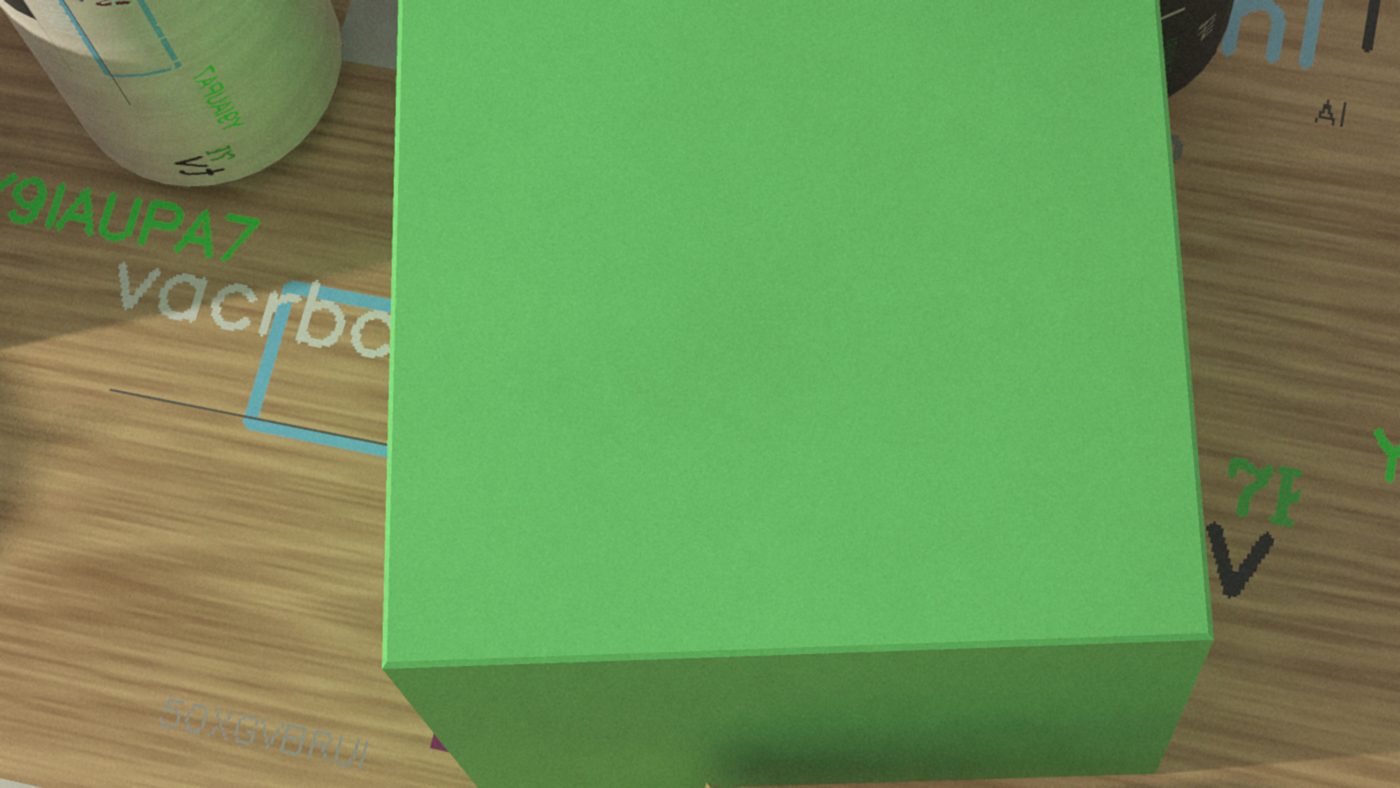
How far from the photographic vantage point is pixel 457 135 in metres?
0.397

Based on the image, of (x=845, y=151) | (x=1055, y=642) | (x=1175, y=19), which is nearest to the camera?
(x=1055, y=642)

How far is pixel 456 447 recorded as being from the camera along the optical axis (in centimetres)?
38.1

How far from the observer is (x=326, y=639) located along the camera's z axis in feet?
1.546

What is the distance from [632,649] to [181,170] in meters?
0.170

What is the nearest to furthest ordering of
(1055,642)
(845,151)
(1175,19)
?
(1055,642) < (845,151) < (1175,19)

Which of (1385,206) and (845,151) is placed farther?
(1385,206)

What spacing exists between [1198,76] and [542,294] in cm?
16.6

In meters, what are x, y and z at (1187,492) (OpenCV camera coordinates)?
(0.069, 0.014, 0.370)

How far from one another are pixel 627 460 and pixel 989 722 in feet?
0.253

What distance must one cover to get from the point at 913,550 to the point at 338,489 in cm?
14.7

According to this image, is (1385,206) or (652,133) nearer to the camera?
(652,133)

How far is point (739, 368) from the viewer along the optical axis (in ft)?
1.251

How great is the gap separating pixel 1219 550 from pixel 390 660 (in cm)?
16.5

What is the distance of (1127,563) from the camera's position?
0.367m

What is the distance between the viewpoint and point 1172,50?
18.48 inches

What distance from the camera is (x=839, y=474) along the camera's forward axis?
1.229 feet

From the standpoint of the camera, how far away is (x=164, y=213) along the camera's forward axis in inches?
19.77

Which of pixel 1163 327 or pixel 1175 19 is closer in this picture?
pixel 1163 327

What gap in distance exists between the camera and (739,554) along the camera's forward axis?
0.372 m

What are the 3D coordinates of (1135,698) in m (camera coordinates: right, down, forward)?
(0.066, 0.046, 0.396)

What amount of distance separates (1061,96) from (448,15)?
9.5 centimetres

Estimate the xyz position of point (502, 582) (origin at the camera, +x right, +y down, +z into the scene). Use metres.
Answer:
(-0.028, 0.027, 0.373)
